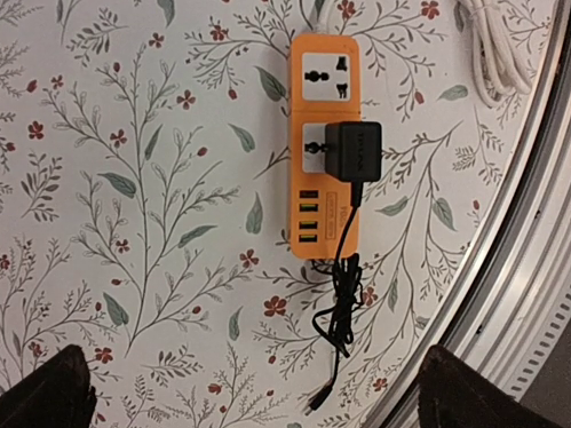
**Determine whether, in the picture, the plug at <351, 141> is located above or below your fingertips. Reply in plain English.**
The plug at <351, 141> appears above the fingertips in the picture.

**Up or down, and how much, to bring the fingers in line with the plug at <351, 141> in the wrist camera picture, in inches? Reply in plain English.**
A correction of 0.5 inches up.

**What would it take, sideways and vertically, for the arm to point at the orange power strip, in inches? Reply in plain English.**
The offset is 1.9 inches to the right and 1.9 inches up.

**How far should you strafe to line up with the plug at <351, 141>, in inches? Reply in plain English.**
Close to 2.2 inches to the right.

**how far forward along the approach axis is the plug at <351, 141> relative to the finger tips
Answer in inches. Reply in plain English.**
I'd say 5.5 inches.

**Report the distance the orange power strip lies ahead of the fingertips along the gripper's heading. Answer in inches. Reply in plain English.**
The orange power strip: 8.2 inches.

